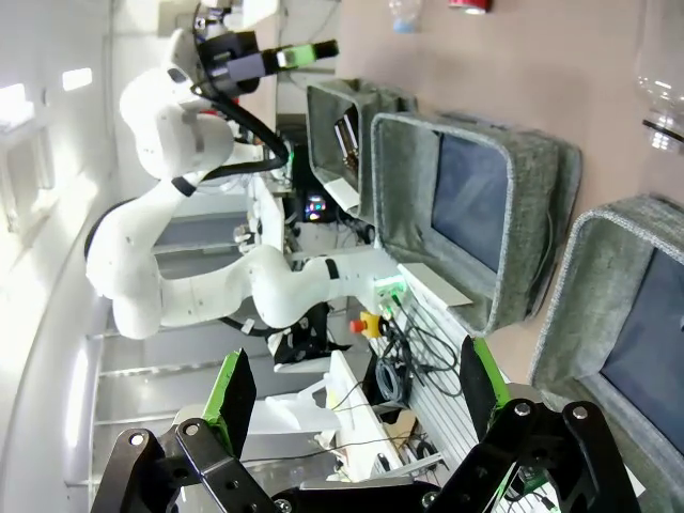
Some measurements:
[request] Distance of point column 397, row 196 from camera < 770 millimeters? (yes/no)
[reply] yes
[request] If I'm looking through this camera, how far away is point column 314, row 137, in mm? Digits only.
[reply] 866
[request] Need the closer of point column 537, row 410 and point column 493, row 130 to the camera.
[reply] point column 537, row 410
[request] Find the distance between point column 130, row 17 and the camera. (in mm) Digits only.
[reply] 4091
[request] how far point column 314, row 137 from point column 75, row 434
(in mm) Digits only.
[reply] 3128
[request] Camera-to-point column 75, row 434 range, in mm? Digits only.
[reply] 2438
